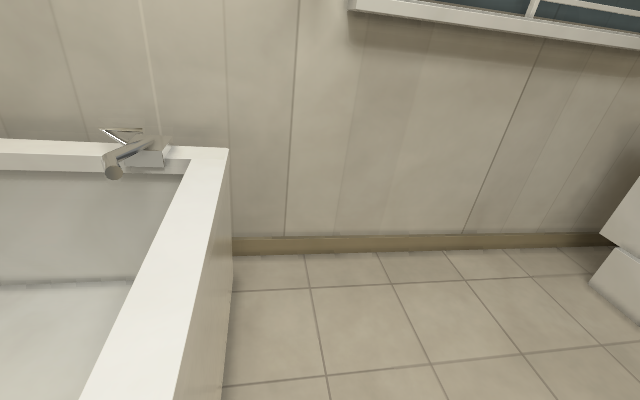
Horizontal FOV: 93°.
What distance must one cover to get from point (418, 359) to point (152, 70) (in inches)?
48.89

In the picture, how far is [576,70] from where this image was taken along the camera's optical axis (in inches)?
45.65

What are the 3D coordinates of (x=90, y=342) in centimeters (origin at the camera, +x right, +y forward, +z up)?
(-65.2, 86.2, -40.5)

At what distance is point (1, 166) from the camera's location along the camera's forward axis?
77.7 cm

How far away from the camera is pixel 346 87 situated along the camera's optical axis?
3.435 ft

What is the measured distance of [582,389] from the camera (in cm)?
96.9

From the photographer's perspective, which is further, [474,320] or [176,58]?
[474,320]

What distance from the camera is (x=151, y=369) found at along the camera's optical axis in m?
0.352

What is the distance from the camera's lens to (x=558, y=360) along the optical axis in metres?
1.051

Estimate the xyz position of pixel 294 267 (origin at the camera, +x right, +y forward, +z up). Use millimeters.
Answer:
(-109, 1300, -289)

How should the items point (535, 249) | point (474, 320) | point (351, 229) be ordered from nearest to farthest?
1. point (474, 320)
2. point (351, 229)
3. point (535, 249)

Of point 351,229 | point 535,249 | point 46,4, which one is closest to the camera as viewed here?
point 46,4

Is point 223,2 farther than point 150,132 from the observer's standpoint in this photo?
No

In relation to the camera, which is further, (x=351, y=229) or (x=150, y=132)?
(x=351, y=229)

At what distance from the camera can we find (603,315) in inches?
49.60

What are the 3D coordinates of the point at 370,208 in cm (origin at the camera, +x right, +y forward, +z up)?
(22.2, 133.3, -3.7)

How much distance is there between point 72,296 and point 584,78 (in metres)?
2.007

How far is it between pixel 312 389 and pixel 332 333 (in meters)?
0.199

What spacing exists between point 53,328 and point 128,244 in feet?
0.968

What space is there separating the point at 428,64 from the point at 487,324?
0.984 metres

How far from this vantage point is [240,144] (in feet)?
3.568

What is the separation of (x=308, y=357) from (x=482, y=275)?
0.907m

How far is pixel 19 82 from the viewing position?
2.895ft
